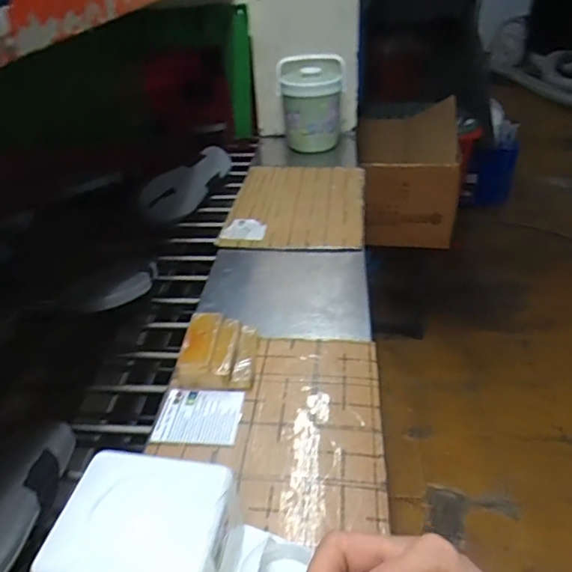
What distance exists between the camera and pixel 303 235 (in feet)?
2.933

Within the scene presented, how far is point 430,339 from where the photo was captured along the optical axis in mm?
1939

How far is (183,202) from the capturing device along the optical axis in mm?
1117

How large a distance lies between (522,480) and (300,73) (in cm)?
118.3

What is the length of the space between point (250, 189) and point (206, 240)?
0.174m

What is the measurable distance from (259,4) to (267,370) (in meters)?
0.957

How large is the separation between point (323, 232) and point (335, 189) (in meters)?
0.173

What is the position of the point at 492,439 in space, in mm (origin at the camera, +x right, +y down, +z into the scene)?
(593, 440, 1508)

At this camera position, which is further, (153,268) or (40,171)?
(40,171)

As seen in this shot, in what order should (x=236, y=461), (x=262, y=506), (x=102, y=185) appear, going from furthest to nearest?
(x=102, y=185), (x=236, y=461), (x=262, y=506)

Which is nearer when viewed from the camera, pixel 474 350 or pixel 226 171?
pixel 226 171

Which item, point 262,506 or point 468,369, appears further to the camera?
point 468,369

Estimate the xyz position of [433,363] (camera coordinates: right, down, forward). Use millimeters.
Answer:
(519, 272, 1842)

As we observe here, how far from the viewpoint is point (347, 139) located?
1.351 meters

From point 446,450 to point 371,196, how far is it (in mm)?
761

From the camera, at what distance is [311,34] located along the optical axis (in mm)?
1209

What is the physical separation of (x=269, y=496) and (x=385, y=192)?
3.919 feet

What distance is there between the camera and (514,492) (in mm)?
1380

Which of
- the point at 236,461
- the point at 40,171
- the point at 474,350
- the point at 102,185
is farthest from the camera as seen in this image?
the point at 474,350

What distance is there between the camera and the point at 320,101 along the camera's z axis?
3.810 feet

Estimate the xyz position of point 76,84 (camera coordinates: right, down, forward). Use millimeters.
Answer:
(-463, -446, 1161)

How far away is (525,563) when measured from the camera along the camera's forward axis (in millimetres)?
1226

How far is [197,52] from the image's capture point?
4.274 feet
